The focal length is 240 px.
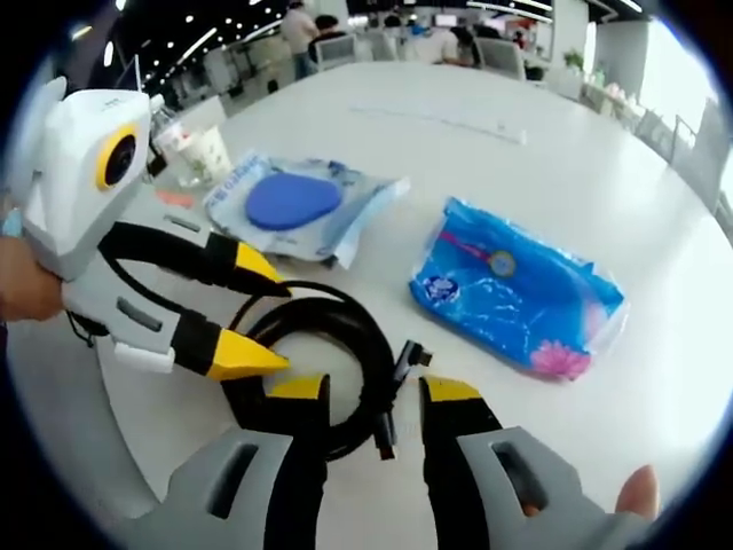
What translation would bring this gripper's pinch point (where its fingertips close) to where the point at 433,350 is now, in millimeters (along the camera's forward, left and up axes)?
(8, -26, 8)

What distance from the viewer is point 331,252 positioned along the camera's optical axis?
0.150 metres

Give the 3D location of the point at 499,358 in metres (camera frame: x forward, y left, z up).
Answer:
(0.126, -0.078, -0.053)

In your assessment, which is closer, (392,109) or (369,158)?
(369,158)

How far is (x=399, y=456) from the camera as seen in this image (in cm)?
10.3

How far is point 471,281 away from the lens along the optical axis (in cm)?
14.5

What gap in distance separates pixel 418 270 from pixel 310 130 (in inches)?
12.55

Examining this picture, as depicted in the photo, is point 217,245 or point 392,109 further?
point 392,109

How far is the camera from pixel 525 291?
0.132 m

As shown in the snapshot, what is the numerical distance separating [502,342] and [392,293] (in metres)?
0.077

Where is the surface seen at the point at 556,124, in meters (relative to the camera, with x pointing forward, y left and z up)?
(0.308, -0.365, 0.289)

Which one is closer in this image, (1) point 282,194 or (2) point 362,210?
(2) point 362,210

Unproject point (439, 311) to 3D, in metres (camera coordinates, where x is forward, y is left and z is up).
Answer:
(0.141, -0.041, -0.024)

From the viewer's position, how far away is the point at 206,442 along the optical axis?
4.26 inches

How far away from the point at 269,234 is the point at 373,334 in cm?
13.0

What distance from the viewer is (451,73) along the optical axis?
0.530m

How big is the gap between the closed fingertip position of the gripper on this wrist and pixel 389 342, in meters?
0.019

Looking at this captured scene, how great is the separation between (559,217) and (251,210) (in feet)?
0.995

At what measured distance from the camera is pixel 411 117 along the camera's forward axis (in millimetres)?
320

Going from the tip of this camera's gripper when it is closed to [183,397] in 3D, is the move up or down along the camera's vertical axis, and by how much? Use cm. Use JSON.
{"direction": "down", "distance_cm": 4.3}

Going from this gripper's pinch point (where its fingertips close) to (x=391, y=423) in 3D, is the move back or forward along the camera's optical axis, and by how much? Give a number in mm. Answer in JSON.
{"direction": "back", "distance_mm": 26}

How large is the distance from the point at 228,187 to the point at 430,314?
0.260 metres

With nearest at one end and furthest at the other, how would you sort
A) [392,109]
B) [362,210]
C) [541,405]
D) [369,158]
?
1. [541,405]
2. [362,210]
3. [369,158]
4. [392,109]

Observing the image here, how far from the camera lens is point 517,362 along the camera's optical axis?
121mm

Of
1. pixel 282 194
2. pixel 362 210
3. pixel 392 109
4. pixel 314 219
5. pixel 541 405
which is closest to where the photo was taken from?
pixel 541 405

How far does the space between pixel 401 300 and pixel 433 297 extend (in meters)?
0.022

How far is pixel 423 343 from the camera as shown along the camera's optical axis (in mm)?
139
